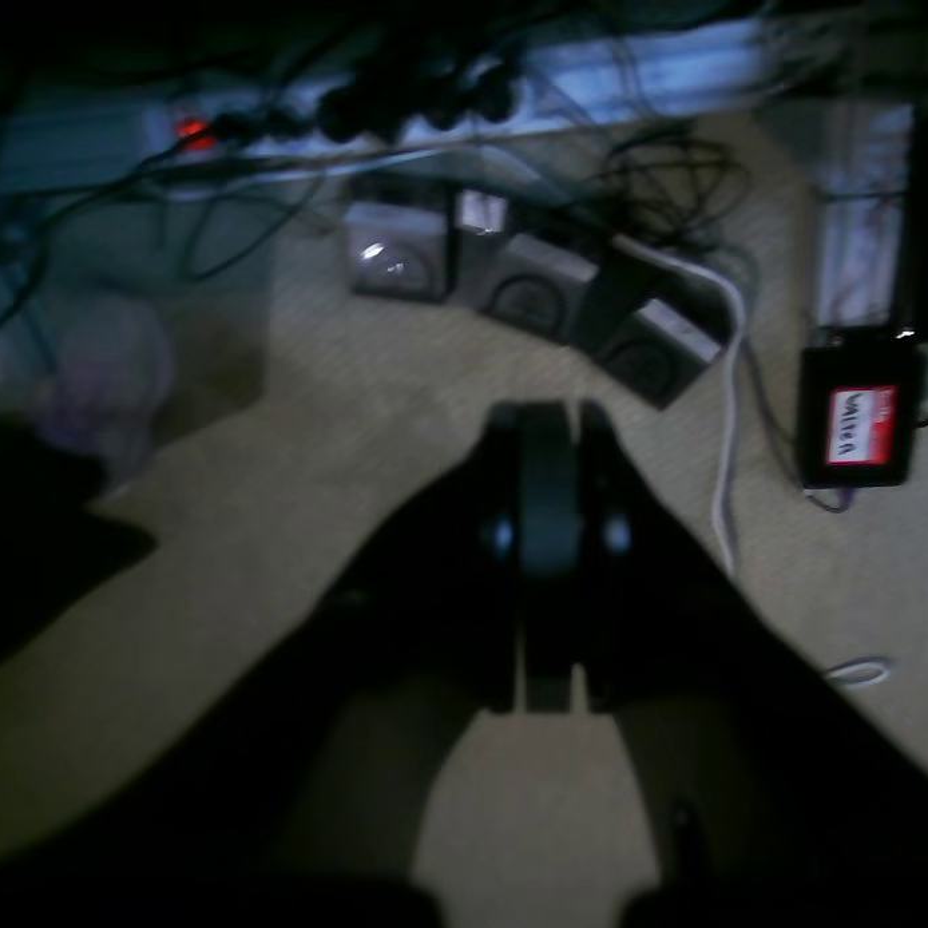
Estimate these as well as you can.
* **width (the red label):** 0.064 metres.
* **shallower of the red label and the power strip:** The power strip.
